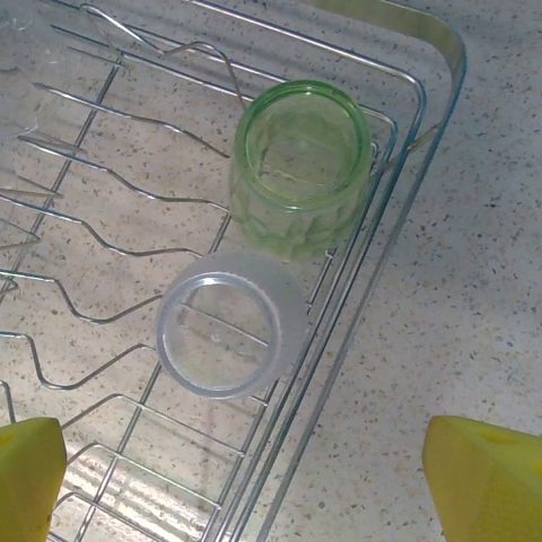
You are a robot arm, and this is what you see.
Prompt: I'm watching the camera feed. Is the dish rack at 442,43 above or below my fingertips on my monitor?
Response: above

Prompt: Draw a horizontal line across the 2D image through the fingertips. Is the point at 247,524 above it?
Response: no

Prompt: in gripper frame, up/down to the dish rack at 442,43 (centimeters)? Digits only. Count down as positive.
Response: -7.8

